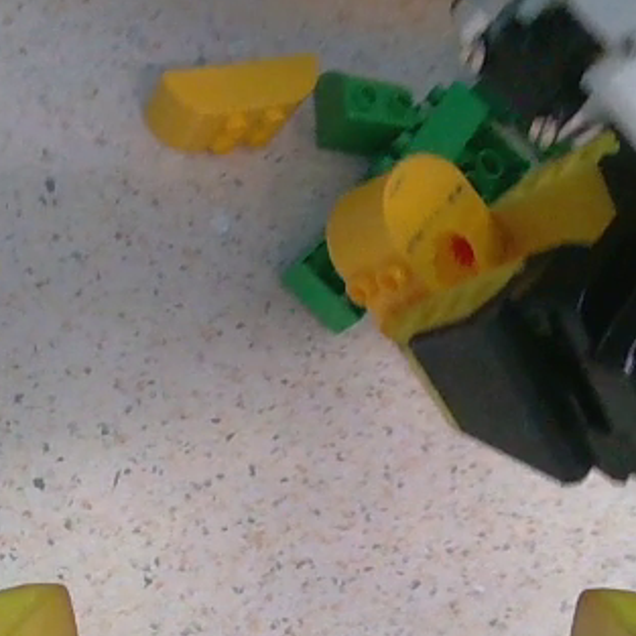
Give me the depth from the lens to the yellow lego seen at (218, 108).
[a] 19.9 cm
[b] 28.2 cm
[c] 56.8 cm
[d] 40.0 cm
[b]
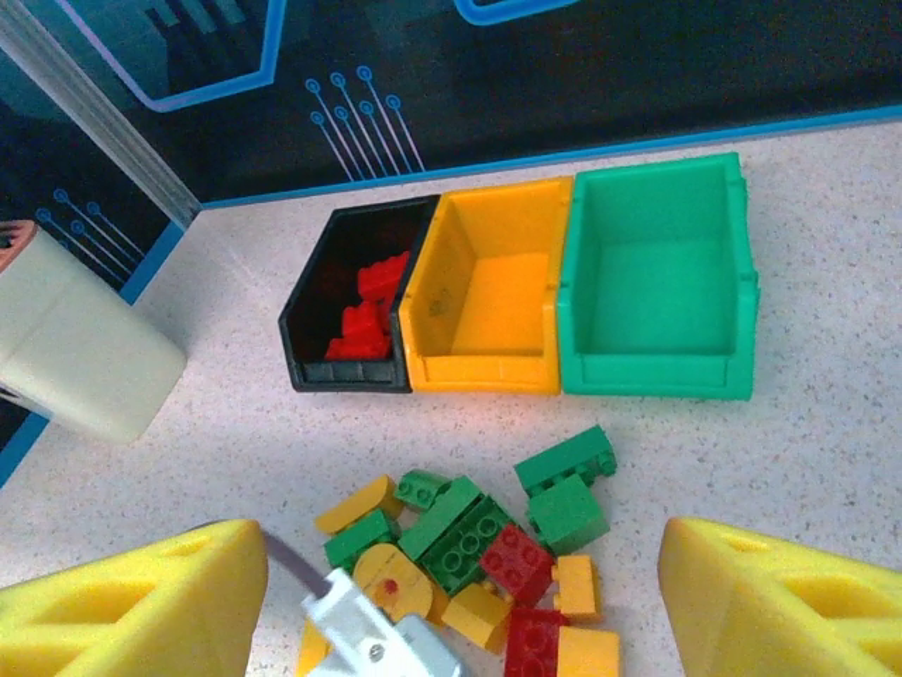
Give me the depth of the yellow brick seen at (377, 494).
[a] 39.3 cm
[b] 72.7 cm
[a]
